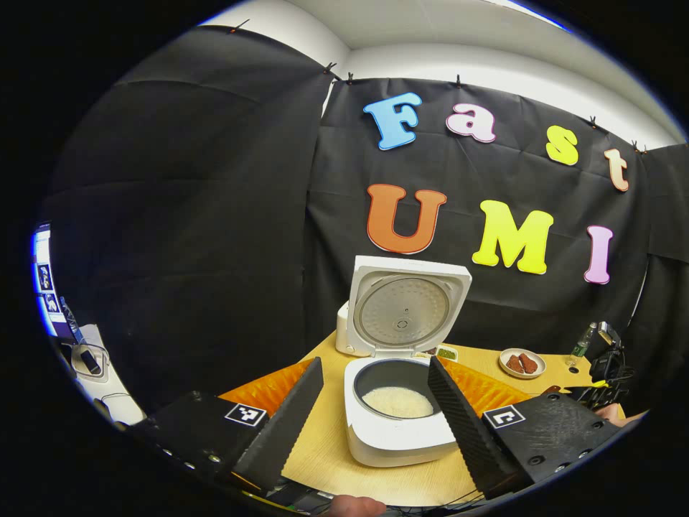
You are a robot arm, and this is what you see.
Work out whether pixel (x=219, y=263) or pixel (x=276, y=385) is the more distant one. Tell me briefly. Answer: That would be pixel (x=219, y=263).
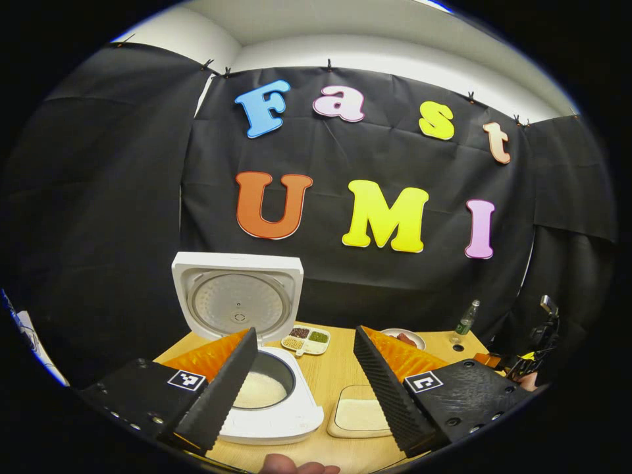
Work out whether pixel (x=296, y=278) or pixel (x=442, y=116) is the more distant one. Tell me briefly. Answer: That would be pixel (x=442, y=116).
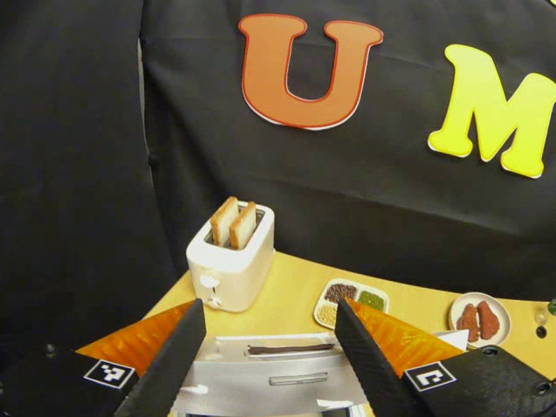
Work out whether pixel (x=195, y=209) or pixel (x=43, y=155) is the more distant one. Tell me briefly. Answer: That would be pixel (x=195, y=209).
